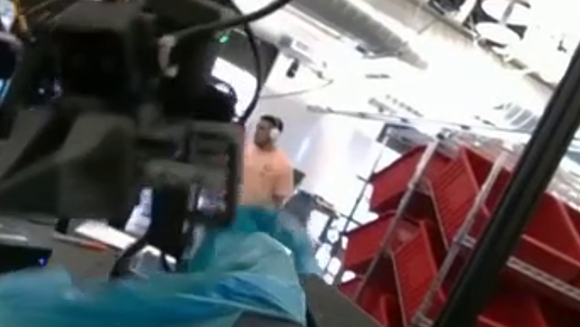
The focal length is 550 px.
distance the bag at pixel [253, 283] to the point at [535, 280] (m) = 2.192
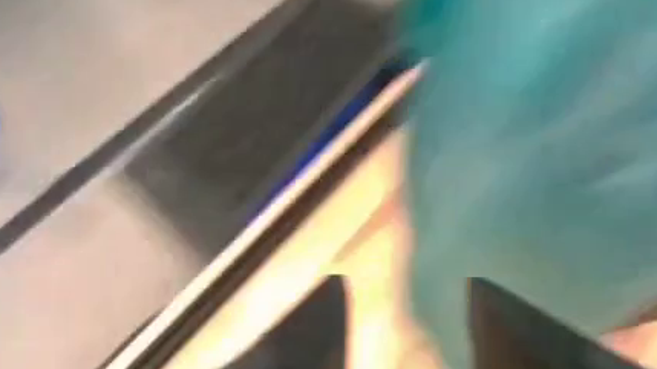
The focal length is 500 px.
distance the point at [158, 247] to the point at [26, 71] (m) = 0.861
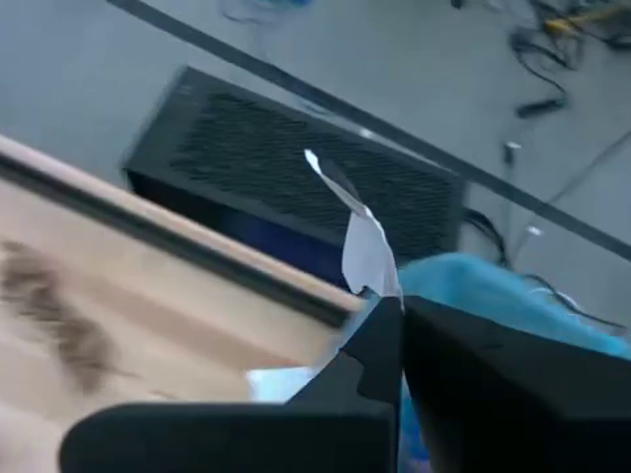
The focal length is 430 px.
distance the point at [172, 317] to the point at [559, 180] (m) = 1.718
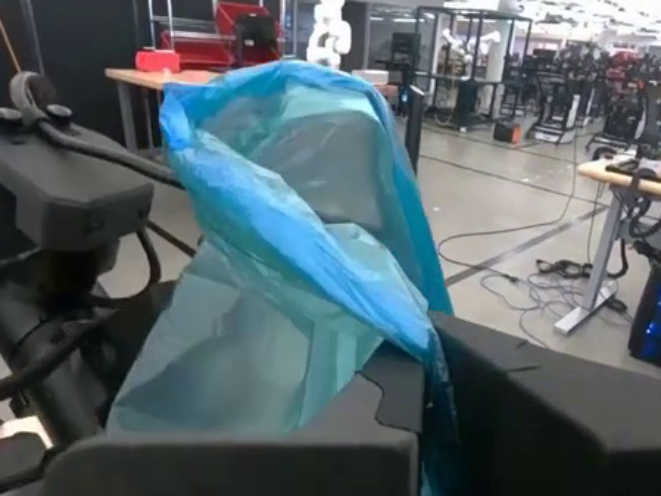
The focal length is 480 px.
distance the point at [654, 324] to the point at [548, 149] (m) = 3.937
